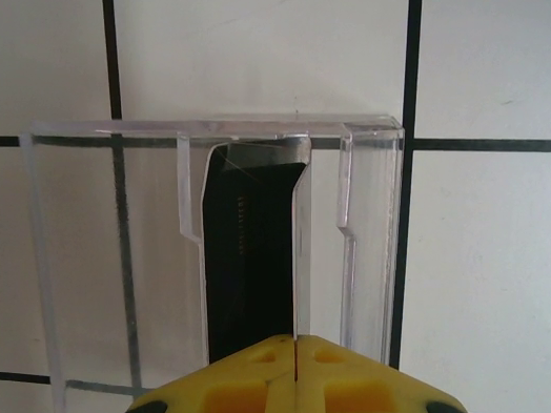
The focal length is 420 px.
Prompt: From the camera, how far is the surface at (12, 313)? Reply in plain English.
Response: The distance between the lens and the surface at (12, 313) is 6.8 in.

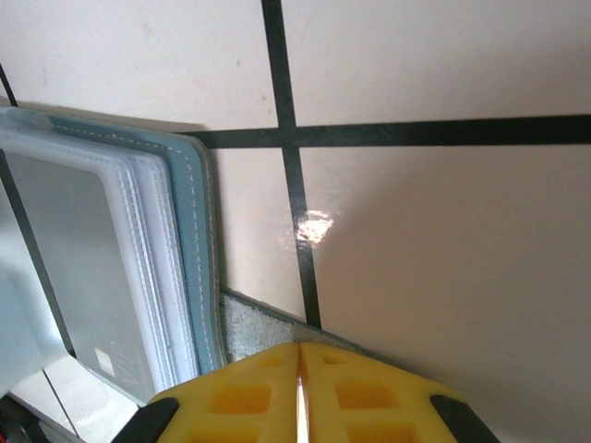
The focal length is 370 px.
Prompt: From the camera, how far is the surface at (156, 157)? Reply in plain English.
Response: The distance between the lens and the surface at (156, 157) is 3.2 in.

